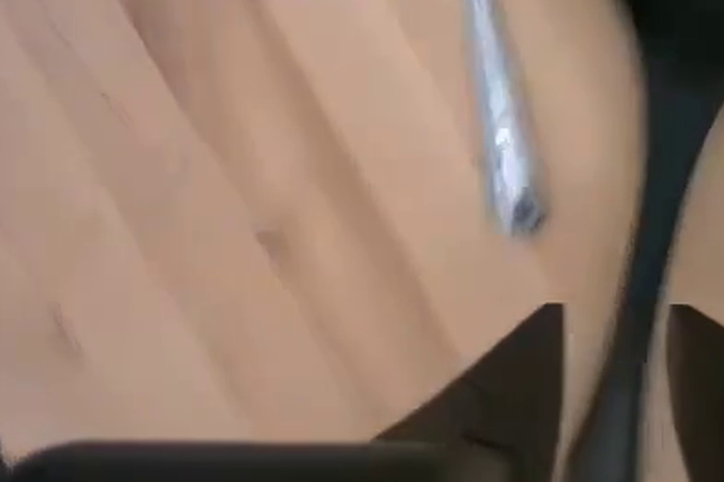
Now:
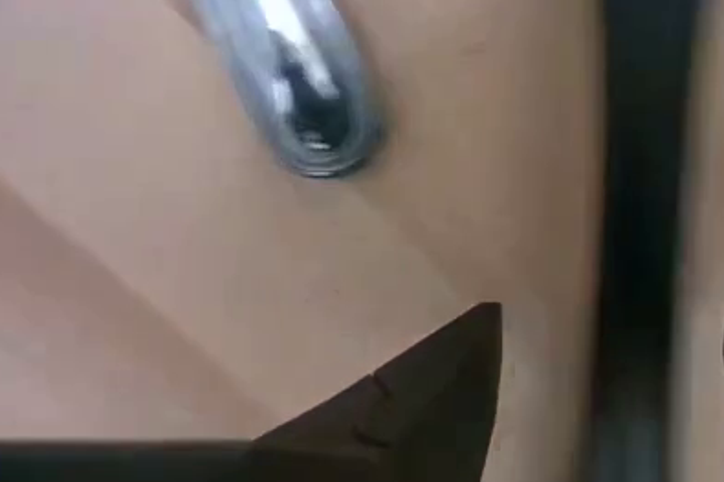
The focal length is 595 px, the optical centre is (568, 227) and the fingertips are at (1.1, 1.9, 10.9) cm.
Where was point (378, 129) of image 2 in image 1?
[541, 216]
